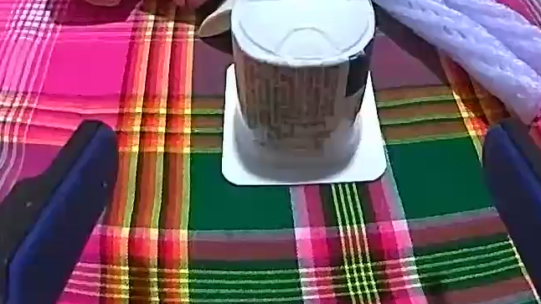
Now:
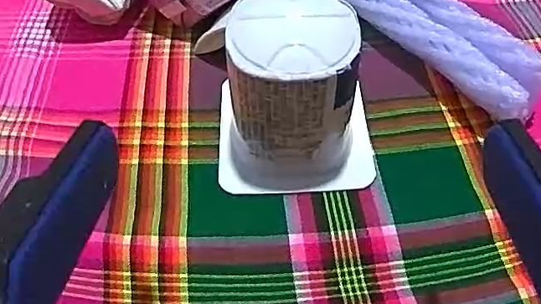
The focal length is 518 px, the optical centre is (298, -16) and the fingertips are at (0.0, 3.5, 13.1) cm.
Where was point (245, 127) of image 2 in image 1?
[251, 115]
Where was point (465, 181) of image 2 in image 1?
[478, 174]
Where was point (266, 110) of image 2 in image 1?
[273, 98]
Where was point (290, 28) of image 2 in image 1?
[300, 10]
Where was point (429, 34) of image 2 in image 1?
[443, 20]
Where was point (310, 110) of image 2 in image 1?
[320, 97]
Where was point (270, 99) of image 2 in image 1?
[278, 86]
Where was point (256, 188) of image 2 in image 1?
[261, 178]
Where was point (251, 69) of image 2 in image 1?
[259, 54]
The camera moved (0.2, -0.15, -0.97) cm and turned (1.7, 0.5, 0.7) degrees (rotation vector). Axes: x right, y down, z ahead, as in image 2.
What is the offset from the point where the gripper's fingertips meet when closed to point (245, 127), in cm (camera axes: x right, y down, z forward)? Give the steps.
In image 1: (251, 115)
Lens distortion: small
Without the rotation = (251, 115) rotated by (-1.7, -0.5, -0.7) degrees = (248, 132)
Shift in y = 132 - 127 = 5 px, too small to triangulate
Estimated depth ≈ 17.8 cm
Right of the camera ≈ -1.9 cm
Down from the camera ≈ 5.1 cm
From the fingertips = (right, down, depth) - fingertips = (-1.9, 5.1, 17.8) - (0.0, 3.5, 13.1) = (-1.9, 1.6, 4.7) cm
Between the fingers? no
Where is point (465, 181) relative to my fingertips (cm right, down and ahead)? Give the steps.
In image 1: (478, 174)
Lens distortion: too large to triangulate
Estimated depth ≈ 18.9 cm
Right of the camera ≈ 6.7 cm
Down from the camera ≈ 7.9 cm
From the fingertips = (right, down, depth) - fingertips = (6.7, 7.9, 18.9) - (0.0, 3.5, 13.1) = (6.7, 4.4, 5.8) cm
Between the fingers? no
